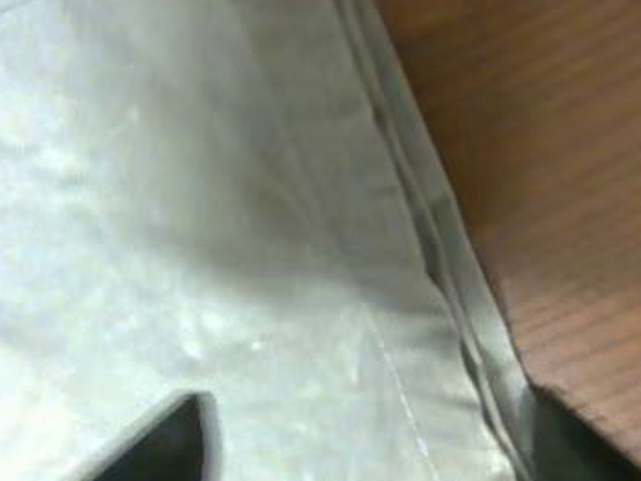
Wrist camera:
The depth of the surface at (485, 419) is 133 millimeters.
The surface at (485, 50) is at a depth of 116 millimeters.
By my estimate, the surface at (619, 419) is 129 millimeters from the camera.
The estimated depth of the surface at (157, 149) from the camera is 129 millimeters.
From the viewpoint of this photo, the surface at (583, 336) is 126 millimeters away.
The surface at (300, 402) is at a depth of 137 millimeters.
From the surface at (485, 419) to the surface at (583, 336) it is 28 millimeters.
